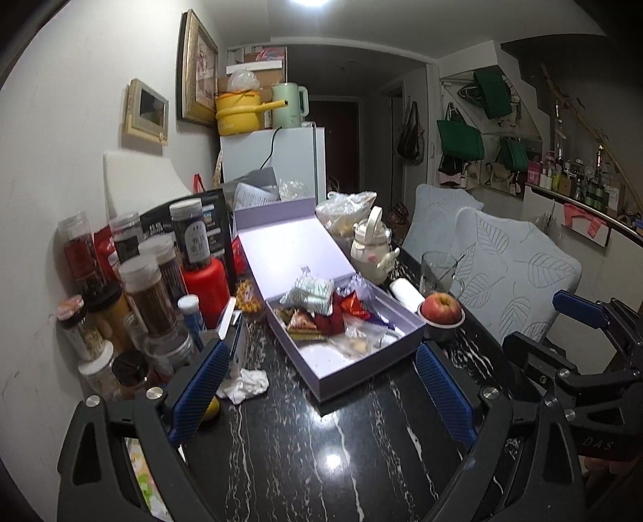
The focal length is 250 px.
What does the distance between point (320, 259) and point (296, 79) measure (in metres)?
2.999

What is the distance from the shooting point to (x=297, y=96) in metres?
1.004

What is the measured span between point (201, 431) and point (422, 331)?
0.400 m

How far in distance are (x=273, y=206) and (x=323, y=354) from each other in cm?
39.1

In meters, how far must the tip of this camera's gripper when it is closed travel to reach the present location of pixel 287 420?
0.259

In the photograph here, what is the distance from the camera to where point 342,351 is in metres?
0.430

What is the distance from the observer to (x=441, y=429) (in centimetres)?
27.1

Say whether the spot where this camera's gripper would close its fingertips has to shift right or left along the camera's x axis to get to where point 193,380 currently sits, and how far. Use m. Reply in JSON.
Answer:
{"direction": "left", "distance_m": 0.049}

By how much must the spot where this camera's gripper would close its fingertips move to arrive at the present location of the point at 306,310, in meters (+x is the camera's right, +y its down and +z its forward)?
(-0.026, 0.040, 0.346)

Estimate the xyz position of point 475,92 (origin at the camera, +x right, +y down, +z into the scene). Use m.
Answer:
(1.432, -1.658, 1.476)

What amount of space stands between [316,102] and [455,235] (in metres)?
3.689

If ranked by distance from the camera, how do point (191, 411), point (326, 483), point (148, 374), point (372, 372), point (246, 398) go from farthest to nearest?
1. point (372, 372)
2. point (246, 398)
3. point (148, 374)
4. point (326, 483)
5. point (191, 411)

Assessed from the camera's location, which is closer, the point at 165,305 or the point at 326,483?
the point at 326,483

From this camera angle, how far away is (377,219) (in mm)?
548

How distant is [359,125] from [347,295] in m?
3.937

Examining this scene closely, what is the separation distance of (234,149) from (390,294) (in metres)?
0.969

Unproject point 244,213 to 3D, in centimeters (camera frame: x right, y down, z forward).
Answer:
(-18.7, -14.4, 58.4)

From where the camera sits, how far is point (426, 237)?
3.374 feet

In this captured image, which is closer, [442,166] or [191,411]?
[191,411]

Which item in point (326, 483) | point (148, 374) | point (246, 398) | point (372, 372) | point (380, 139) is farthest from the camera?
point (380, 139)

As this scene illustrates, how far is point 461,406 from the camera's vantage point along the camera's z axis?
6.6 centimetres

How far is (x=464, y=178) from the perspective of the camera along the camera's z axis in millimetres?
1780

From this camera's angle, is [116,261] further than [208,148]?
No

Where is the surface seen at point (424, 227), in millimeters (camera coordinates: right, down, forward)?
(483, -207, 1061)

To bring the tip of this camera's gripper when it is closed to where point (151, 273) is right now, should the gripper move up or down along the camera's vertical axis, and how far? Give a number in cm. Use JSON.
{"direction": "up", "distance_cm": 3.3}

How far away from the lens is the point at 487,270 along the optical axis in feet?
1.889

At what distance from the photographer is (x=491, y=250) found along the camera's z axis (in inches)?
22.69
